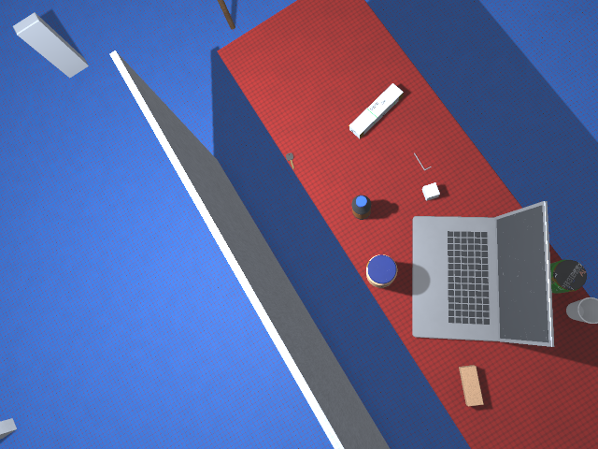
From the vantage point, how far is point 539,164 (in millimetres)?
2183

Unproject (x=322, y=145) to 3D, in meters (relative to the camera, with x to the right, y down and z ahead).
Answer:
(0.076, -0.250, 1.541)

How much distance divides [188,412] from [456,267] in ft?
4.67

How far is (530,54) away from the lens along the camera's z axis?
2285 mm

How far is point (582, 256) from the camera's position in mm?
2084

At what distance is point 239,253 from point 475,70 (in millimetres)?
1590

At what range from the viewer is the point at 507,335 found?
4.297ft

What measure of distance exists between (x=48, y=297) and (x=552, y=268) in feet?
7.23

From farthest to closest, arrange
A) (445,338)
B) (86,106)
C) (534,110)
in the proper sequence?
(86,106) → (534,110) → (445,338)

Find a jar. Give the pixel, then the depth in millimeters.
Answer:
(567, 276), 1265 millimeters

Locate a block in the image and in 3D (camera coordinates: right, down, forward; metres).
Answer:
[431, 192], at (0.389, -0.095, 1.429)

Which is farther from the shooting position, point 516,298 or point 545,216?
point 516,298

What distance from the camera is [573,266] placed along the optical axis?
4.159ft

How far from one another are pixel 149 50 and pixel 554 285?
7.313 ft

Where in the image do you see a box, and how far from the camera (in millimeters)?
(376, 110), 1502 millimeters

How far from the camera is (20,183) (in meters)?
2.52

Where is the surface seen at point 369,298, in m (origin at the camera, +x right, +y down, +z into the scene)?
(0.315, 0.332, 2.171)

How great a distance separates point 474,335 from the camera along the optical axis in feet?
4.47

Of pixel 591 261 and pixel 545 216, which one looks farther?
pixel 591 261

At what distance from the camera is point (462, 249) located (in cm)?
141.0
